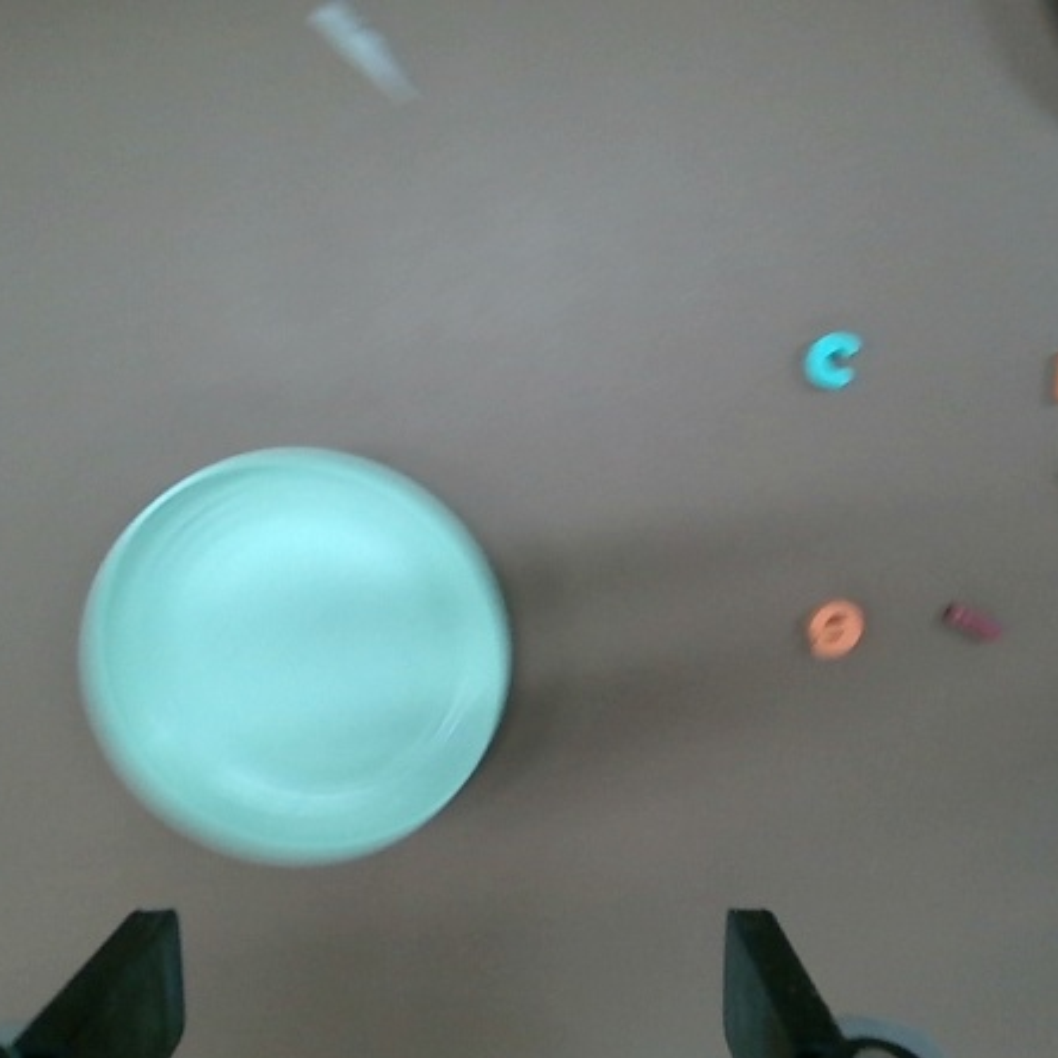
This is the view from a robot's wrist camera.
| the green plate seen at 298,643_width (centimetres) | 20 |
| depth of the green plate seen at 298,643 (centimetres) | 45 |
